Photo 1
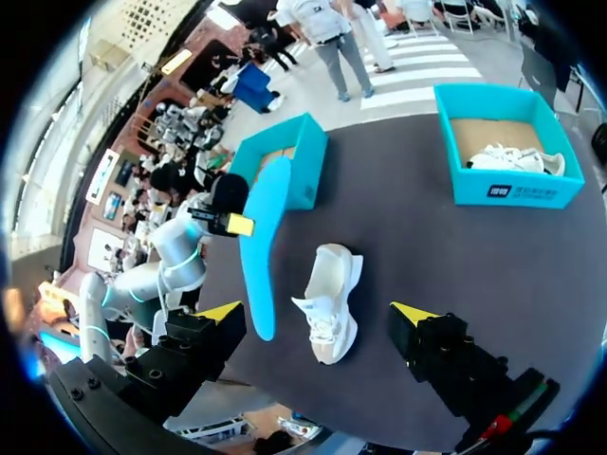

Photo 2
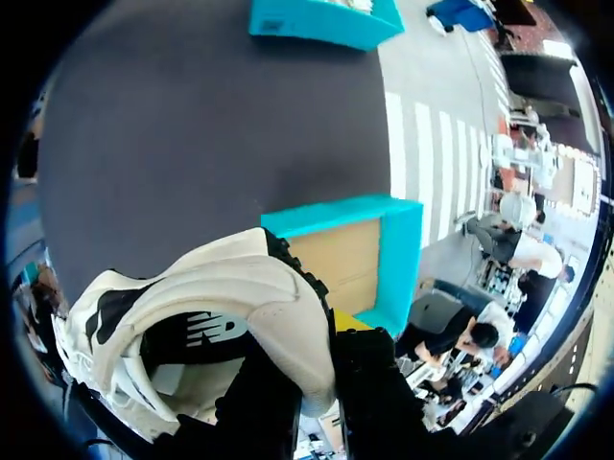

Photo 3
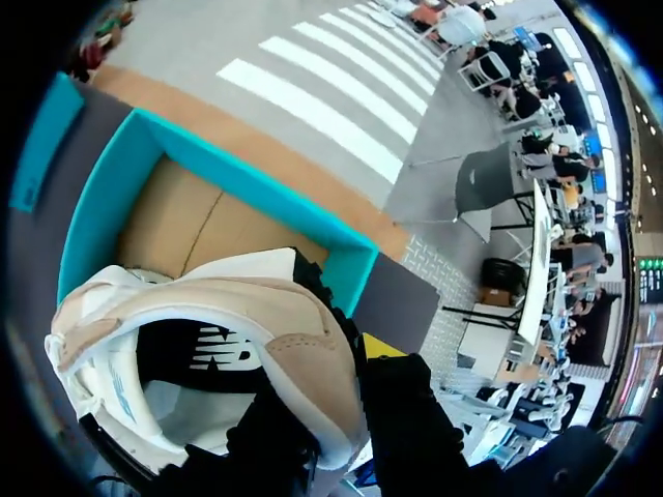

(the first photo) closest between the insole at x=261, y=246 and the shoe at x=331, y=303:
insole
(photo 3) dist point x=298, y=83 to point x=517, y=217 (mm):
3238
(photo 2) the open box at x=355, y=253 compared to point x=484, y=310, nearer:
open box at x=355, y=253
